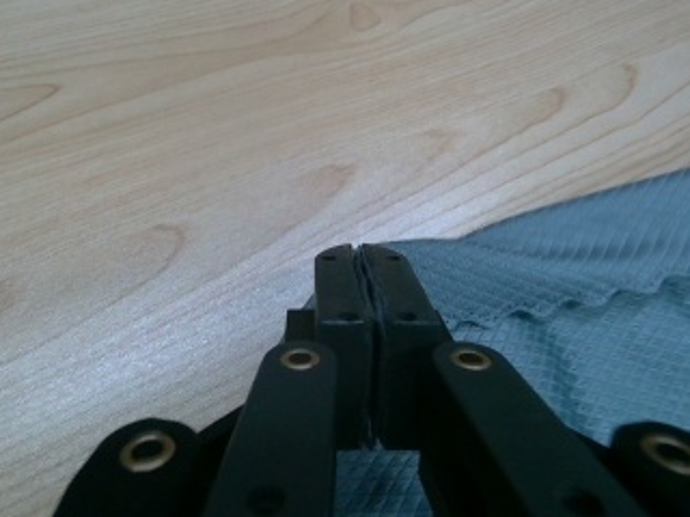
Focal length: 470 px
In this picture, how far from the camera is point 473,177? (in centimeters) Answer in a sentence.

The picture puts point 473,177 at a depth of 14.3 cm.

What's the distance from my viewpoint to point 387,72? (in centimeters) Answer in a sentence.

The camera's distance to point 387,72 comes out to 15.8 cm.

Looking at this photo, what's the depth of point 591,412? (in centimeters) Answer in a sentence.

The distance from the camera to point 591,412 is 9.3 cm.

What distance is point 451,220 from the camera at? (in centimeters) Answer in a sentence.

Relative to the camera, point 451,220 sits at a depth of 13.4 cm.

